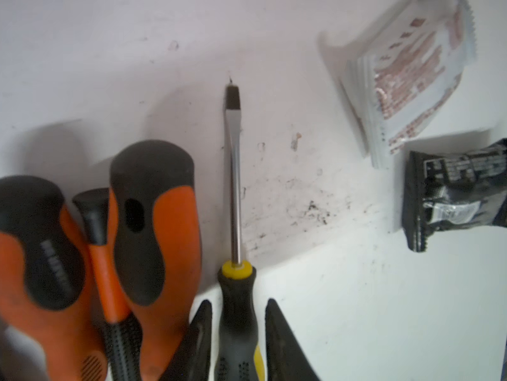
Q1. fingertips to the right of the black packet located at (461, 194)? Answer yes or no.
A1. no

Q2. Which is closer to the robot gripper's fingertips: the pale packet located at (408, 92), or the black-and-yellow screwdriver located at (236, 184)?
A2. black-and-yellow screwdriver

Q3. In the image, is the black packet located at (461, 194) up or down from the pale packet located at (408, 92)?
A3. down

